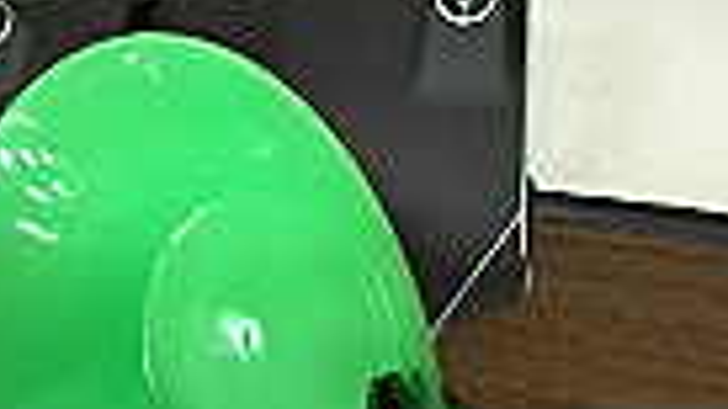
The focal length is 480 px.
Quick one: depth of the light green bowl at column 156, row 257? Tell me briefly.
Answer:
Roughly 18.5 cm.
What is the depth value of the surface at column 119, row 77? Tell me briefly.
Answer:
15.5 cm.
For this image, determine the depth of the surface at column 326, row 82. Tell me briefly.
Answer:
44.4 cm.
